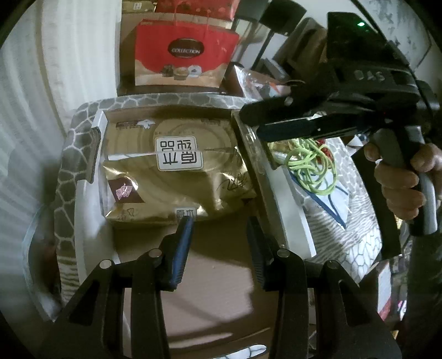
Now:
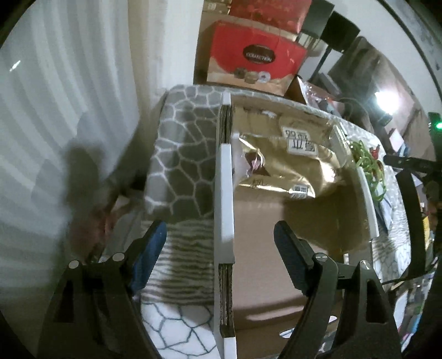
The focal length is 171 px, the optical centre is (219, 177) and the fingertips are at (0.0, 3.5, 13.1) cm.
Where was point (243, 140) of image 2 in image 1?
[106, 166]
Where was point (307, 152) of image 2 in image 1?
[185, 165]
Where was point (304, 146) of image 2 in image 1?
[180, 158]
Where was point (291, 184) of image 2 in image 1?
[173, 207]
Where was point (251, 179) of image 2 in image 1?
[119, 210]
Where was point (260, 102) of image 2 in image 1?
[141, 111]
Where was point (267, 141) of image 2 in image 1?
[134, 162]
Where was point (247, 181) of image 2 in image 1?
[114, 214]
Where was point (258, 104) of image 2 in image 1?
[139, 114]
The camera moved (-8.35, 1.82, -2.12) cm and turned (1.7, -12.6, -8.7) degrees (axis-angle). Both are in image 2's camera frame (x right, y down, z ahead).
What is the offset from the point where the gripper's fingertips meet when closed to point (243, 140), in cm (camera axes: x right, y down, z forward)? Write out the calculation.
Match in image 1: (106, 166)
Lens distortion: too large to triangulate
Estimated depth ≈ 15.5 cm
Right of the camera = (x − centre x) × depth / focal length = (243 − 219) × 15.5 / 171 = 2.2 cm
Down from the camera = (y − centre y) × depth / focal length = (140 − 177) × 15.5 / 171 = -3.4 cm
From the fingertips = (right, down, depth) − fingertips = (2.2, -3.4, 15.5) − (0.0, 3.5, 13.1) = (2.2, -6.9, 2.4) cm
Between the fingers? no
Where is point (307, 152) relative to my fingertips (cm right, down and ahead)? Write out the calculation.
Match in image 1: (185, 165)
Lens distortion: too large to triangulate
Estimated depth ≈ 15.4 cm
Right of the camera ≈ 8.8 cm
Down from the camera ≈ -2.6 cm
From the fingertips = (right, down, depth) − fingertips = (8.8, -2.6, 15.4) − (0.0, 3.5, 13.1) = (8.8, -6.1, 2.3) cm
Between the fingers? no
